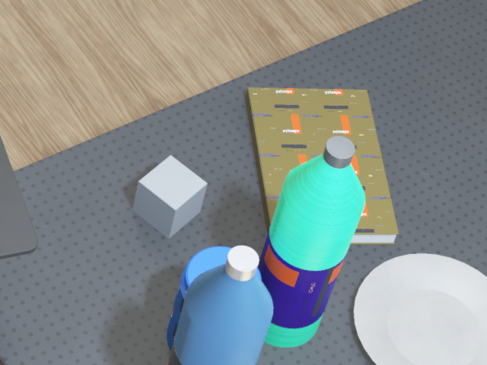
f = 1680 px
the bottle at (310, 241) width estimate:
0.3 feet
